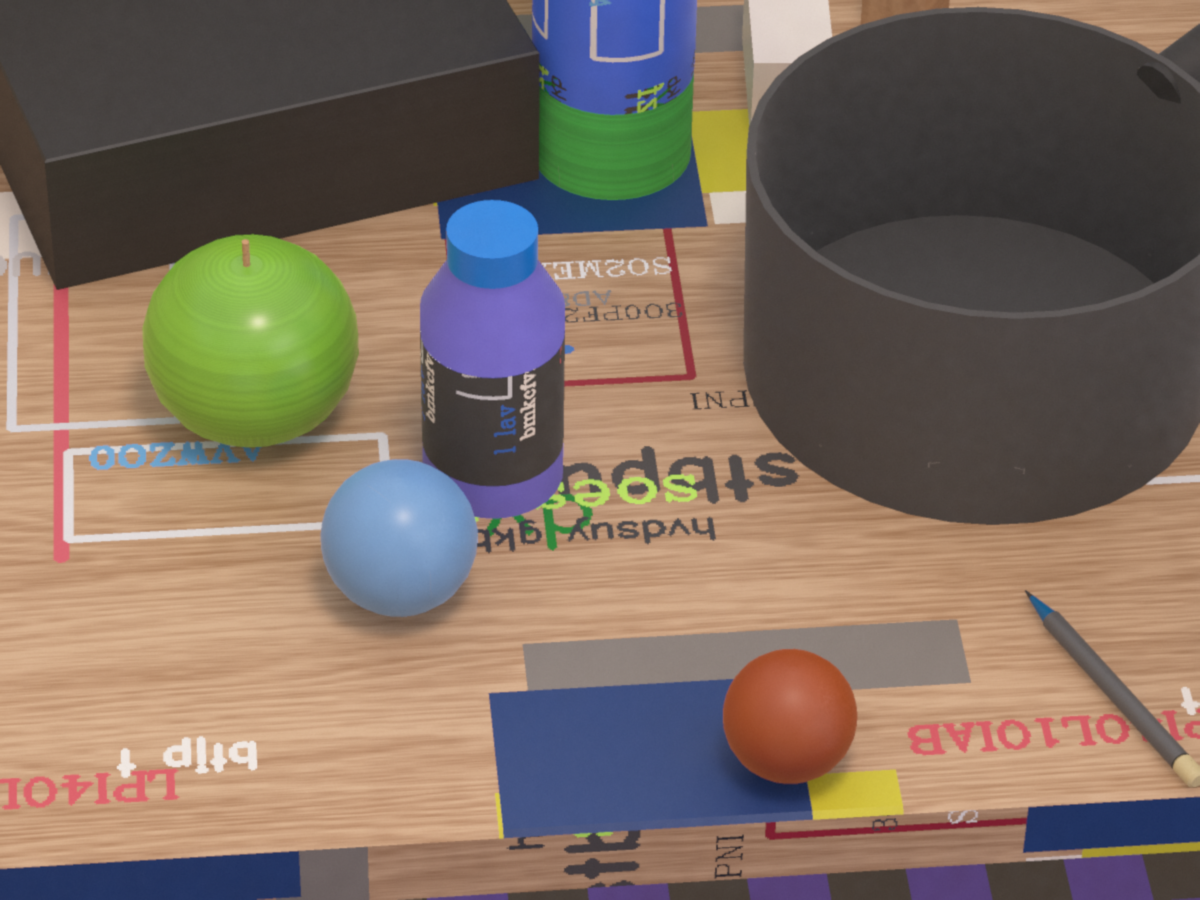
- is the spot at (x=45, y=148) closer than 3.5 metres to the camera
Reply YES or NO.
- YES.
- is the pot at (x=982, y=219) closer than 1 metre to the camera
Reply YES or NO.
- NO.
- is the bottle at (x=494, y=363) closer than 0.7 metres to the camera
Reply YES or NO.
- NO.
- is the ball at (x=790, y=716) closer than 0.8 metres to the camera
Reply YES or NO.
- NO.
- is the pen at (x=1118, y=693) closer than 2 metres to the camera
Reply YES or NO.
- YES.
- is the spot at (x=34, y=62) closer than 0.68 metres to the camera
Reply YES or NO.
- NO.
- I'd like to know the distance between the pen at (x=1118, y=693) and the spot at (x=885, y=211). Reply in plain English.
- Close to 0.25 metres.
